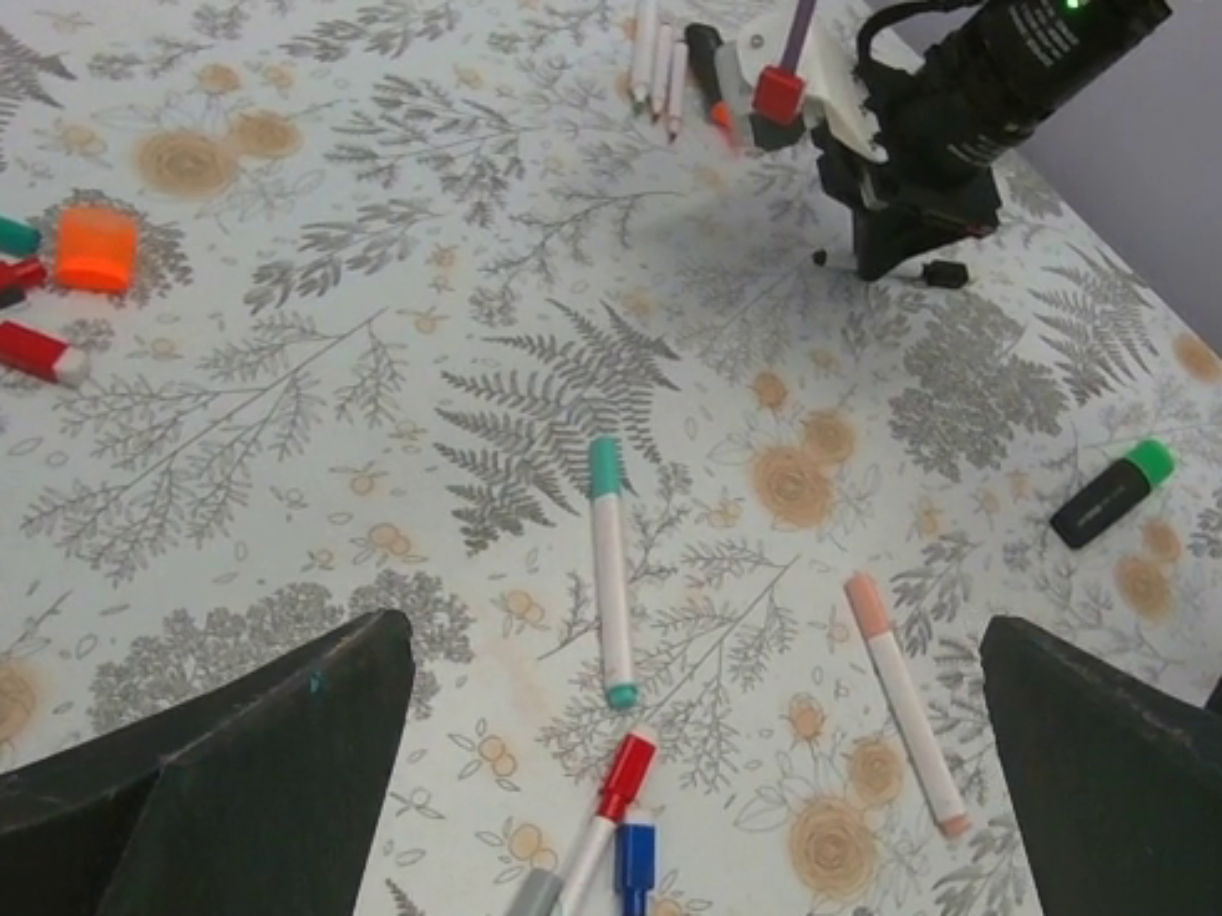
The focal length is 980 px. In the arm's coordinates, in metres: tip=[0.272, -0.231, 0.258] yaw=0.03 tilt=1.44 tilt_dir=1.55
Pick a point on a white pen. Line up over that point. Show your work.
White pen: at (864, 596)
Going straight down, the gripper lands at: (432, 902)
Gap right in the image ≈ 0.176 m
Gap up in the image ≈ 0.148 m
Image right, in the arm's axes = (cos(yaw), sin(yaw)) = (cos(0.03), sin(0.03)) = (1.000, 0.030)
Image up, in the arm's axes = (-sin(yaw), cos(yaw)) = (-0.030, 1.000)
Move = gap right × image right + gap up × image up = 0.176 × (1.000, 0.030) + 0.148 × (-0.030, 1.000) = (0.172, 0.153) m
New position = tip + move = (0.272, -0.231) + (0.172, 0.153) = (0.444, -0.078) m
Distance to move = √(0.172² + 0.153²) = 0.230 m
Lined up before the move (within 0.02 m)? 0.230 ≥ 0.02, so no
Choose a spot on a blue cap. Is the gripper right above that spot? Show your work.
Blue cap: at (638, 837)
Going straight down, the gripper lands at: (432, 902)
Gap right in the image ≈ 0.069 m
Gap up in the image ≈ 0.027 m
Image right, in the arm's axes = (cos(yaw), sin(yaw)) = (cos(0.03), sin(0.03)) = (1.000, 0.030)
Image up, in the arm's axes = (-sin(yaw), cos(yaw)) = (-0.030, 1.000)
Move = gap right × image right + gap up × image up = 0.069 × (1.000, 0.030) + 0.027 × (-0.030, 1.000) = (0.068, 0.029) m
New position = tip + move = (0.272, -0.231) + (0.068, 0.029) = (0.340, -0.202) m
Distance to move = √(0.068² + 0.029²) = 0.074 m
Lined up (within 0.02 m)? 0.074 ≥ 0.02, so no
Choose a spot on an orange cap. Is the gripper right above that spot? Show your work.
Orange cap: at (95, 240)
Going straight down, the gripper lands at: (432, 902)
Gap right in the image ≈ -0.172 m
Gap up in the image ≈ 0.233 m
Image right, in the arm's axes = (cos(yaw), sin(yaw)) = (cos(0.03), sin(0.03)) = (1.000, 0.030)
Image up, in the arm's axes = (-sin(yaw), cos(yaw)) = (-0.030, 1.000)
Move = gap right × image right + gap up × image up = -0.172 × (1.000, 0.030) + 0.233 × (-0.030, 1.000) = (-0.179, 0.228) m
New position = tip + move = (0.272, -0.231) + (-0.179, 0.228) = (0.093, -0.003) m
Distance to move = √((-0.179)² + 0.228²) = 0.290 m
Lined up (within 0.02 m)? 0.290 ≥ 0.02, so no
